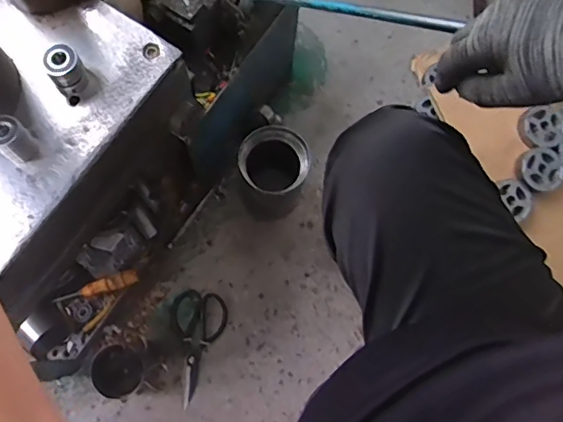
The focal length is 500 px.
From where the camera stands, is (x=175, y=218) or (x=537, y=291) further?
(x=175, y=218)

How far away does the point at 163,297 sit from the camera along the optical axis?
93.6 centimetres

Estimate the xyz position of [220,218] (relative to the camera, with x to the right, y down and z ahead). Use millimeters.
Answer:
(-123, 15, 995)

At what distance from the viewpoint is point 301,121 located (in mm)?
1057

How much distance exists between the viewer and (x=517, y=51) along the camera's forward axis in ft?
1.20

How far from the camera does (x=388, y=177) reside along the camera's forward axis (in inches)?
19.37

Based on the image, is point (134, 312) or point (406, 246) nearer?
point (406, 246)

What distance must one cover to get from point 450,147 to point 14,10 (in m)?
0.53

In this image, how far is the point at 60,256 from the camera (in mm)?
592

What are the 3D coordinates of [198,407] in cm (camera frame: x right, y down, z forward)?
(-15.0, 35.5, 88.9)

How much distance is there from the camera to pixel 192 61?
738 millimetres

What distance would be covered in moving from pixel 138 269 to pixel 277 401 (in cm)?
35.1

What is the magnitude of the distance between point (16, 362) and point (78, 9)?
478mm

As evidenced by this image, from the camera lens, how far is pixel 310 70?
1.10m

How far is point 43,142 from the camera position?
53.9 cm

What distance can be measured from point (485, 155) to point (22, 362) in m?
0.91

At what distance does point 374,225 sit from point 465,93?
0.15 meters

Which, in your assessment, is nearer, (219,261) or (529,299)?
(529,299)

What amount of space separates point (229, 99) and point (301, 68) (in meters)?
0.27

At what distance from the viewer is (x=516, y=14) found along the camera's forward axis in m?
0.37

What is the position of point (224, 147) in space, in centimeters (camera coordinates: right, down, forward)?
(-11.3, -12.5, 97.7)
